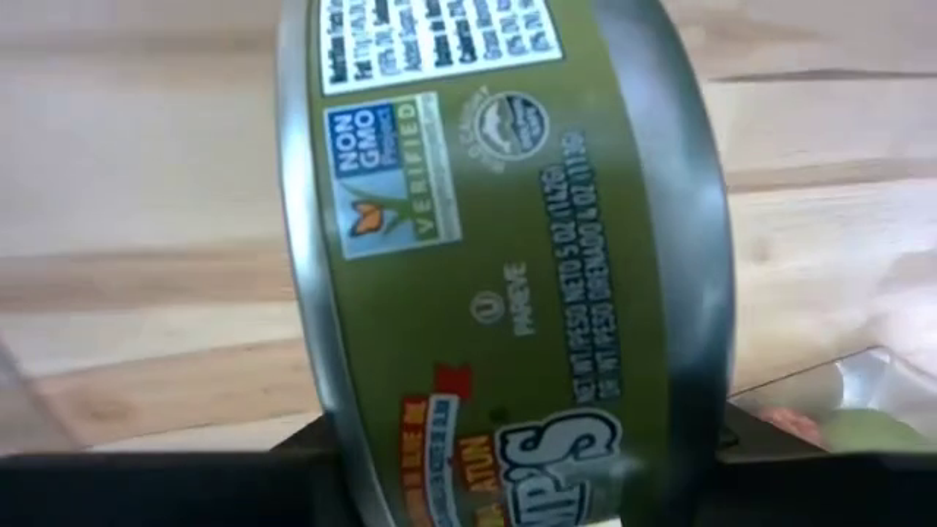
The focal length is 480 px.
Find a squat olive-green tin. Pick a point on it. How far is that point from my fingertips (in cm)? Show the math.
Where the fingertips would meet: at (516, 351), depth ≈ 11.0 cm
Squat olive-green tin: at (498, 251), depth ≈ 5.5 cm
Ahead = object depth - fingertip depth = 5.5 - 11.0 = -5.5 cm
Right of the fingertips ≈ -0.7 cm
Down from the fingertips ≈ -2.1 cm
Distance = sqrt(ahead^2 + right^2 + down^2) = sqrt((-5.5)^2 + (-0.7)^2 + (-2.1)^2) = 5.9 cm
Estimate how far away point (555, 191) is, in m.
0.056
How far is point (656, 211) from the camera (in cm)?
5.7
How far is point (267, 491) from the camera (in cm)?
3.6
